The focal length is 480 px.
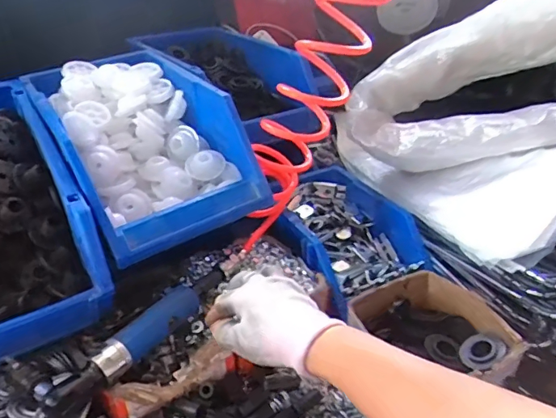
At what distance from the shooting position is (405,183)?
68.9 cm

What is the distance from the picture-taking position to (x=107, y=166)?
1.897 ft

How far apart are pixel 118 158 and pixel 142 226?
0.12 meters

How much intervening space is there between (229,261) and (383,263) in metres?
0.21

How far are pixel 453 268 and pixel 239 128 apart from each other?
0.31 metres

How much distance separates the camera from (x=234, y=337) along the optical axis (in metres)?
0.43

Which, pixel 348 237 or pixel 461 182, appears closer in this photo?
pixel 461 182

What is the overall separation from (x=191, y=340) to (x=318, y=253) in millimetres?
177

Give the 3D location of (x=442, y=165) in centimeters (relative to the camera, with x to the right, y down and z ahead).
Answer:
(20.7, -5.5, 60.3)

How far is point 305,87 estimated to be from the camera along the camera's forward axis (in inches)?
30.29

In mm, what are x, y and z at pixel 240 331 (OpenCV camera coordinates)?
(-33, 108, 427)

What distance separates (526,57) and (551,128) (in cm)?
13.5

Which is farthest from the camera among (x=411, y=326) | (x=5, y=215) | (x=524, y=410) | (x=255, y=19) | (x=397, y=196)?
(x=255, y=19)

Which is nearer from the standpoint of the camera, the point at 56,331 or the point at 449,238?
the point at 56,331

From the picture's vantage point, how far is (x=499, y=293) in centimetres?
51.1

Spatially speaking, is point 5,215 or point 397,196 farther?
point 397,196

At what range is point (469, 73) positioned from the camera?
2.141 ft

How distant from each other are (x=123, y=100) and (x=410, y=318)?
453 millimetres

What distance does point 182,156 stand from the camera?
0.62 metres

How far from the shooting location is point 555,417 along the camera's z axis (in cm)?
32.4

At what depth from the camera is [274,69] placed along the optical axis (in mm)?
799

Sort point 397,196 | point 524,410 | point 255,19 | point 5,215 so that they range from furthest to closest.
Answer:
point 255,19
point 397,196
point 5,215
point 524,410

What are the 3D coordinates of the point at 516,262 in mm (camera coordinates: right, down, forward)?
(253, 57, 509)
